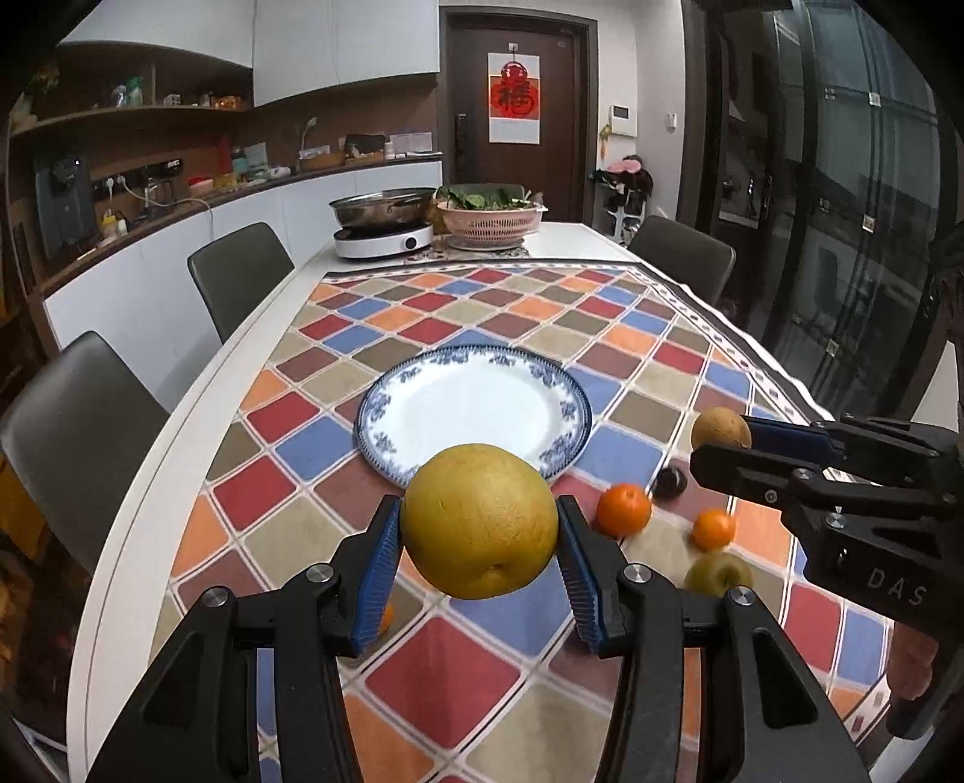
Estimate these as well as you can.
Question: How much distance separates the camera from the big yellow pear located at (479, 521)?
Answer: 9.4 centimeters

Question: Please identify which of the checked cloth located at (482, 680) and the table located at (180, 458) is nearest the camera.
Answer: The checked cloth

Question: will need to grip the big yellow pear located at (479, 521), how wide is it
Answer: 4.6 centimeters

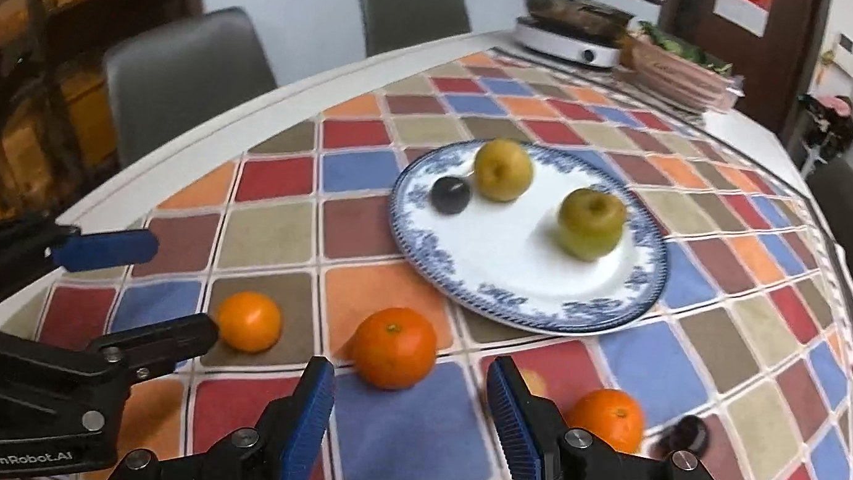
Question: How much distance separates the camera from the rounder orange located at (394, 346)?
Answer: 16.7 centimeters

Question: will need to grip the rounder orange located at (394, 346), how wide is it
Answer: 4.2 centimeters

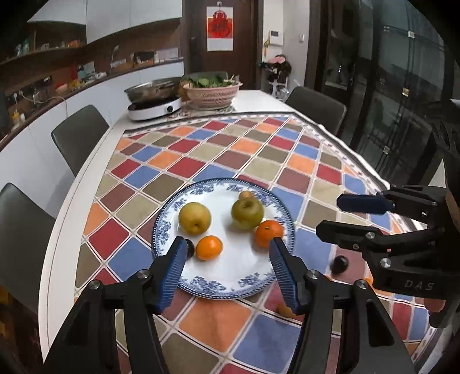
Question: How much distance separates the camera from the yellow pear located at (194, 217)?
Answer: 23.9 centimeters

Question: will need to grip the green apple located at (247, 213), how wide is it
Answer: 4.6 centimeters

